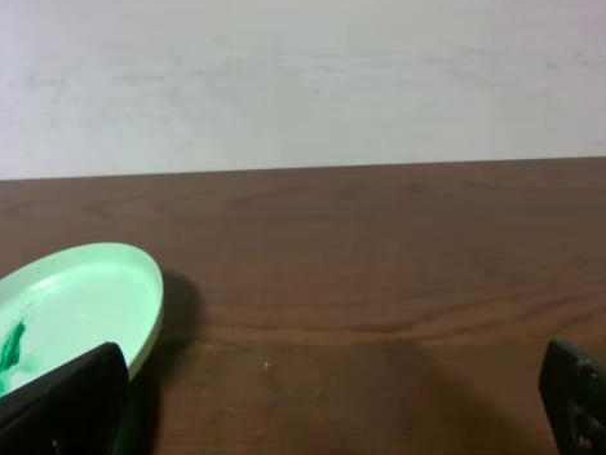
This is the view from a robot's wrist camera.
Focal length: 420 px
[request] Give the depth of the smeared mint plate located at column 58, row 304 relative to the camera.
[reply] roughly 35.9 cm
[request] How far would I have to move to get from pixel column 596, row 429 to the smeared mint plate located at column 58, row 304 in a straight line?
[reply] roughly 38.5 cm
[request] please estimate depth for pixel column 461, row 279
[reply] roughly 37.5 cm
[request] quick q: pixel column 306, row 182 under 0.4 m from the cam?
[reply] no
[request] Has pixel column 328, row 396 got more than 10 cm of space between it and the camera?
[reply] yes
